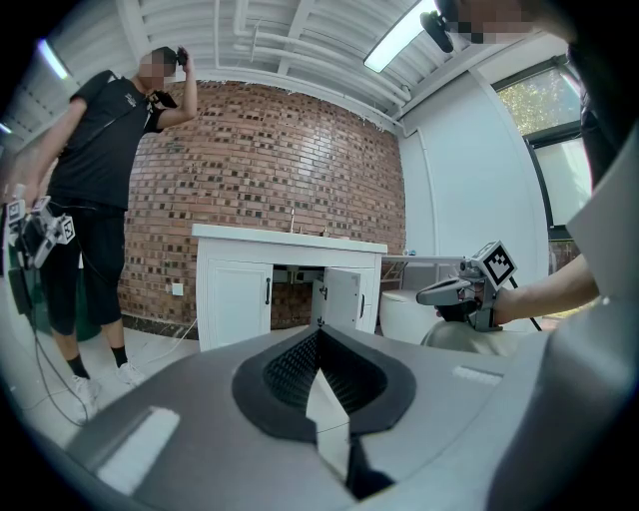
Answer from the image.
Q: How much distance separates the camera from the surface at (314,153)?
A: 1261 millimeters
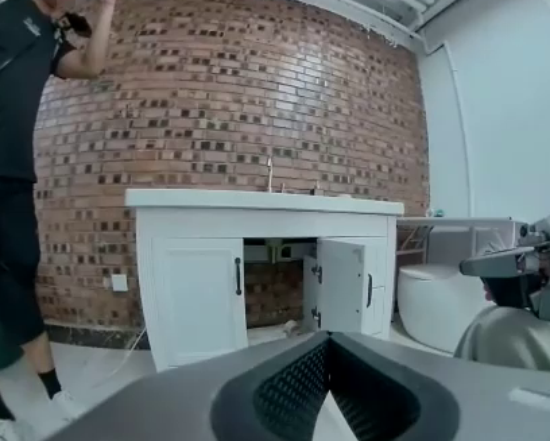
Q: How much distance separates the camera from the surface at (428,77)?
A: 1378 millimeters
